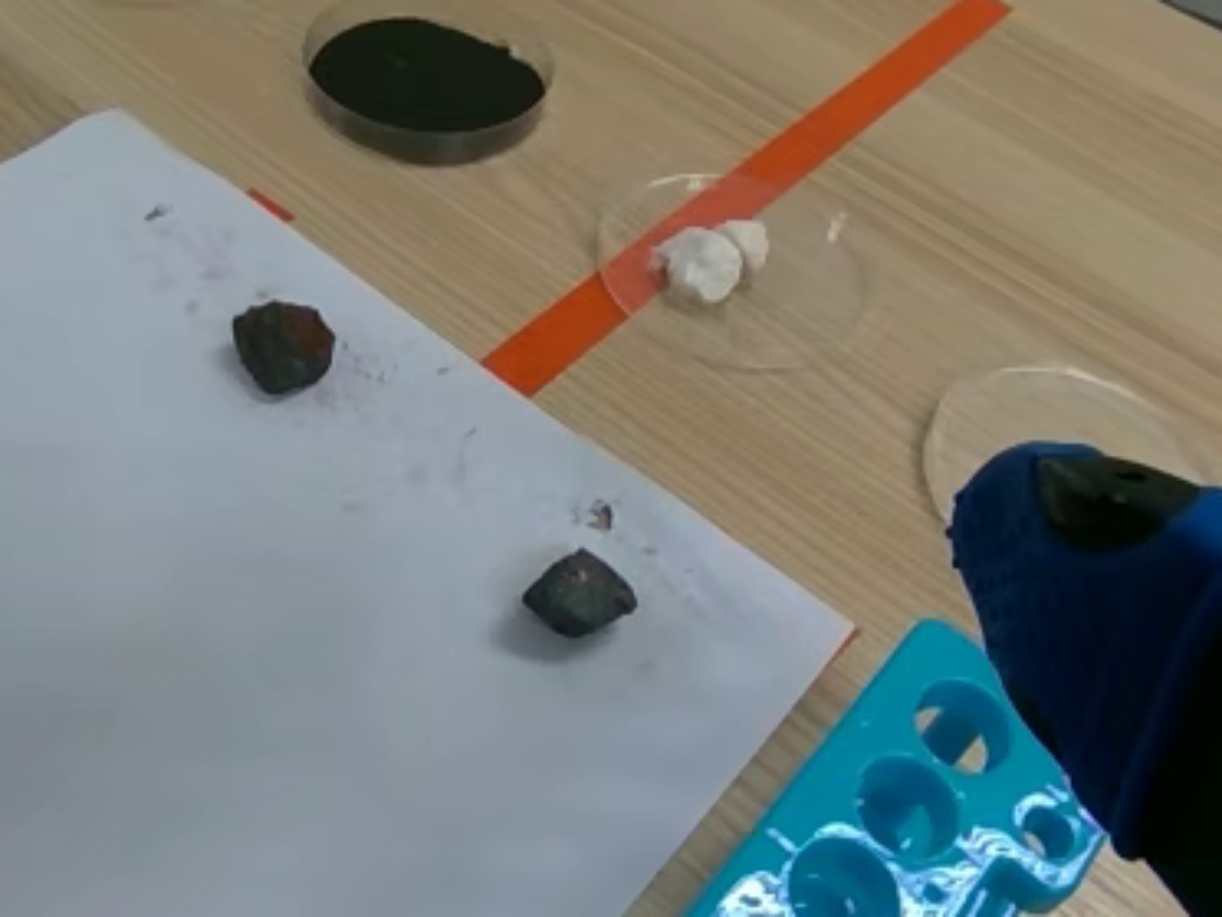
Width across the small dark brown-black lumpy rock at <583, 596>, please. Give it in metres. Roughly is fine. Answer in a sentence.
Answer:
The true width of the small dark brown-black lumpy rock at <583, 596> is 0.02 metres.
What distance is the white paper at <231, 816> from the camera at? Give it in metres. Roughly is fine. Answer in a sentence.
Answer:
The distance from the camera to the white paper at <231, 816> is 0.29 metres.
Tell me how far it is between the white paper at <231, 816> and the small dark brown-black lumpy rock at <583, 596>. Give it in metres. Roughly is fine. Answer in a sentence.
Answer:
Taking depth into account, the white paper at <231, 816> and the small dark brown-black lumpy rock at <583, 596> are 0.10 metres apart.
